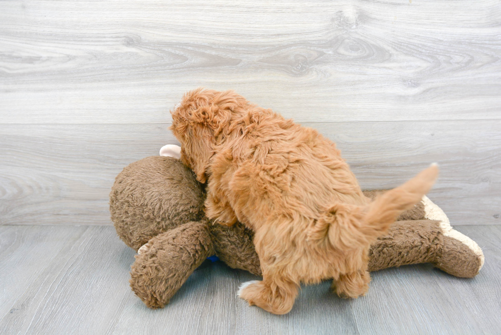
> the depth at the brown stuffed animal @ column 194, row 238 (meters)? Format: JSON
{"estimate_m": 0.633}
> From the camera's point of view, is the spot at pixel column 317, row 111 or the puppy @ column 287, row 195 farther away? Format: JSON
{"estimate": "spot at pixel column 317, row 111"}
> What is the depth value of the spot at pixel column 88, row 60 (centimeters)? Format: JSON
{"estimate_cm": 75.1}
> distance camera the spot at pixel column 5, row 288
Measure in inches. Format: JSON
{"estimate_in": 26.8}
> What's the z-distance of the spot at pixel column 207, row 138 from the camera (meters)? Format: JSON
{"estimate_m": 0.613}
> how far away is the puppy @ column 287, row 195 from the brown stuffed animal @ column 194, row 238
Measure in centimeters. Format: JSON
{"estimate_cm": 17.2}
